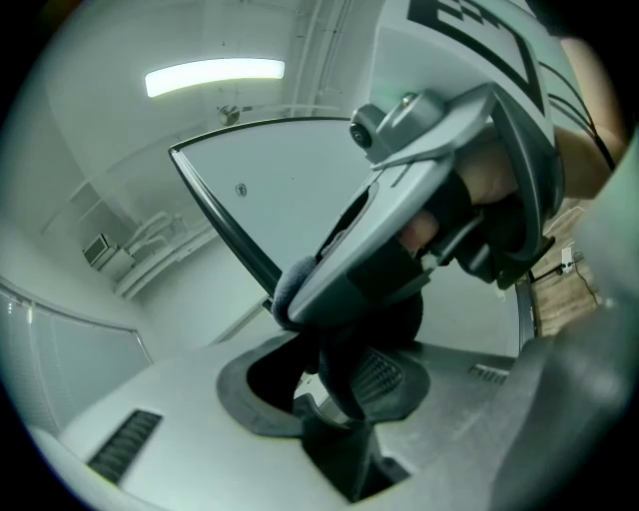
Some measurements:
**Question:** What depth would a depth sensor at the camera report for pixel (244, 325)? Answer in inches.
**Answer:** About 62.2 inches.

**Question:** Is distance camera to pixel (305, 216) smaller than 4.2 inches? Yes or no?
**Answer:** No.

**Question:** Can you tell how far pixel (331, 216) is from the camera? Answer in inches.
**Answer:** About 6.9 inches.

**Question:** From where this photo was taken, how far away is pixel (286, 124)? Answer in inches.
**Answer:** About 11.2 inches.

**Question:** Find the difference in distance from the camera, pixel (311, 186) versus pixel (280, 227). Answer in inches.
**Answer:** About 1.7 inches.

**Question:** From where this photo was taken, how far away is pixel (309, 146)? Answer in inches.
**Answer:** About 9.8 inches.

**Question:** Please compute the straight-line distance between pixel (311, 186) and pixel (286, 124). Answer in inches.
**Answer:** About 9.5 inches.

